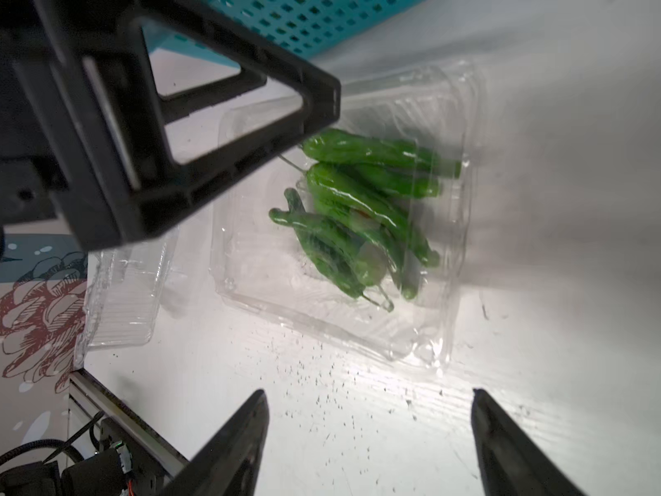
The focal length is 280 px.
> Is the robot's tool lined up with the container at pixel (x=418, y=106), allowing 2 inches of error?
No.
> You're trying to reach the turquoise basket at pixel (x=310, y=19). Move left or right?
Left.
> Tell me how much farther the gripper must advance to line up with the container at pixel (x=418, y=106). No need to be exact.
6 inches.
> 3 inches forward along the gripper axis — would that still leave it short of the turquoise basket?
Yes.
> Where is the turquoise basket vertically relative to where my hand is pointing, in the wrist camera image? No need to be exact.
Up 5 inches.
